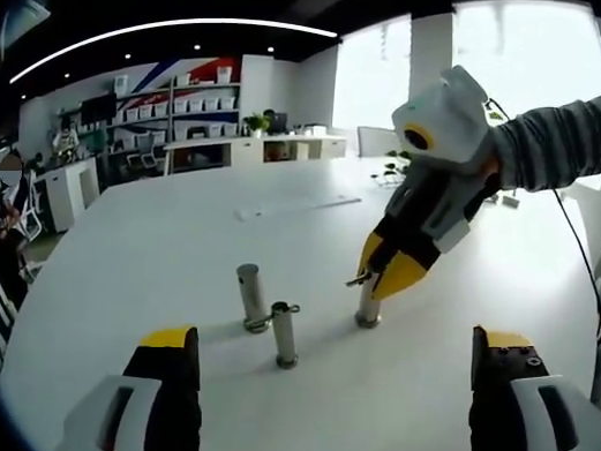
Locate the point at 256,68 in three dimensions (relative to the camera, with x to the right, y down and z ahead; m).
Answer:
(-1.096, -3.526, 4.683)

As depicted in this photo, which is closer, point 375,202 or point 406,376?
point 406,376

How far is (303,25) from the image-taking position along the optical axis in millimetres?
3189

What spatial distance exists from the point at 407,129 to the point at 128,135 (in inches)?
219.77

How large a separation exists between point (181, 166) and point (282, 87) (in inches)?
112.73

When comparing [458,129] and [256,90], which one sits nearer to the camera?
[458,129]

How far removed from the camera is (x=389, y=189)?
27.29 inches

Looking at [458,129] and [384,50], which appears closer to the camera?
[458,129]

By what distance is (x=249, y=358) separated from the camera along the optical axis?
0.18 metres

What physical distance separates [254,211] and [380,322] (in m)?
0.36

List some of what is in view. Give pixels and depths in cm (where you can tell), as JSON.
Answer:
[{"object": "potted plant", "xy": [257, 121], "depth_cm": 314.1}, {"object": "long curved light strip", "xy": [201, 21]}]

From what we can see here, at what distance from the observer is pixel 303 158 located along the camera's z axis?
359.7 cm

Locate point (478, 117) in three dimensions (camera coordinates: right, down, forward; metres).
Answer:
(0.127, -0.080, 0.131)

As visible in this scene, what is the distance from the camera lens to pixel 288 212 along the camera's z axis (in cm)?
49.9

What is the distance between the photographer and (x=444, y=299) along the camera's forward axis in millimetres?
243

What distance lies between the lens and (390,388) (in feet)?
0.50

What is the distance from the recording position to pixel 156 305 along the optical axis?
23.5cm

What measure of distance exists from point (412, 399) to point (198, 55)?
6078mm
